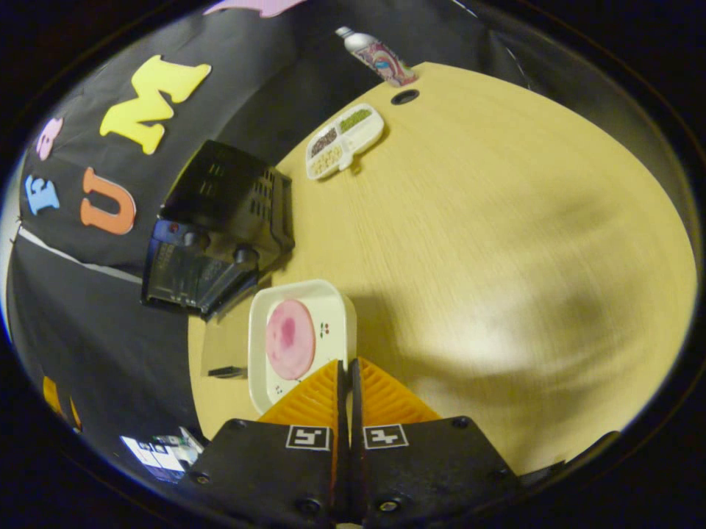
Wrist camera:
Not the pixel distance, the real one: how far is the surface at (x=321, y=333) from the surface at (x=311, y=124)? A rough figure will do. The surface at (x=321, y=333) and the surface at (x=311, y=124) are 23 in apart.
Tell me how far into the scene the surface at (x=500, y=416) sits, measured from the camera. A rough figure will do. The surface at (x=500, y=416) is at a depth of 4 in.
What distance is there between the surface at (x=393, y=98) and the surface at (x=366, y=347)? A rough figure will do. Measured in 3D, the distance from the surface at (x=393, y=98) to the surface at (x=366, y=347) is 17 in.
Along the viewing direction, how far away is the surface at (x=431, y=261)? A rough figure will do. Looking through the camera, the surface at (x=431, y=261) is about 7 in away.
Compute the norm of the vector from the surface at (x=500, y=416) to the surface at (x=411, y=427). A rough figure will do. The distance separating the surface at (x=500, y=416) and the surface at (x=411, y=427) is roughly 4 in.
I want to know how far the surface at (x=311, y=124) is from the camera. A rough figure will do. The distance between the camera and the surface at (x=311, y=124) comes out to 20 in.
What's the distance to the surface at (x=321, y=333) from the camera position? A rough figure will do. The camera is separated from the surface at (x=321, y=333) by 7 in.
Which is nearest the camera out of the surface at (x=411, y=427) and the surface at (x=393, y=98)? Of the surface at (x=411, y=427) and the surface at (x=393, y=98), the shallower in depth is the surface at (x=411, y=427).
